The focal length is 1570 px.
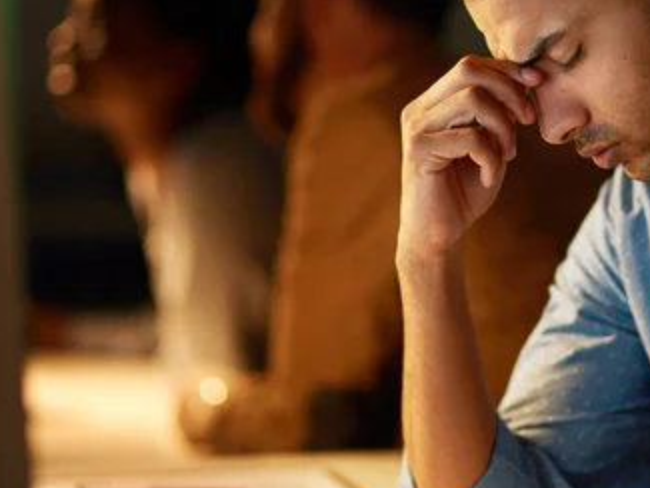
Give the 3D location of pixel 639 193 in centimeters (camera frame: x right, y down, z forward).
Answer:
(29, -5, 142)

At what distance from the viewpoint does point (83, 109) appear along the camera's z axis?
3470 millimetres

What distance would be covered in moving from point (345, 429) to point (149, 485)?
620 millimetres

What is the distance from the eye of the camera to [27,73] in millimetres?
5055

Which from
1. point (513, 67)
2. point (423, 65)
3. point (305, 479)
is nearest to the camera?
point (513, 67)

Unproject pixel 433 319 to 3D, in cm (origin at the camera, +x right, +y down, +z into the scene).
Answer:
(9, 7, 137)

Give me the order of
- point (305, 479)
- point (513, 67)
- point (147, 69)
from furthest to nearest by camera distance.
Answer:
1. point (147, 69)
2. point (305, 479)
3. point (513, 67)

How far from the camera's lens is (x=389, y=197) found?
2.29m

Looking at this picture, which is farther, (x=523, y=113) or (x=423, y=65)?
(x=423, y=65)

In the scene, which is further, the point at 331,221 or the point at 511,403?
the point at 331,221

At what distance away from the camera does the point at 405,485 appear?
1.42m

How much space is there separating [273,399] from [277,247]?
674 mm

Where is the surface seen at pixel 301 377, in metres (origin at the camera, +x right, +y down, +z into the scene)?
(-0.04, 0.20, 2.39)

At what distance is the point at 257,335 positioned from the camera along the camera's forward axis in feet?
10.0

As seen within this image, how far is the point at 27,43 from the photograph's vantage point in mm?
4938

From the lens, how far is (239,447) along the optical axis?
96.2 inches

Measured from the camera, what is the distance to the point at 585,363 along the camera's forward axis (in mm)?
1451

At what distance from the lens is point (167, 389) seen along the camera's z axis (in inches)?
126

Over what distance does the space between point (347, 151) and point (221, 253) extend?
803 mm

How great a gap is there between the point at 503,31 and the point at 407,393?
1.15 ft

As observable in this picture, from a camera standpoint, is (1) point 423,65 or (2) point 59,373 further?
(2) point 59,373

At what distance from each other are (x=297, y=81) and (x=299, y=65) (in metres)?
0.04

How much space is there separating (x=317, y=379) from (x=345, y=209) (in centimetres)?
26
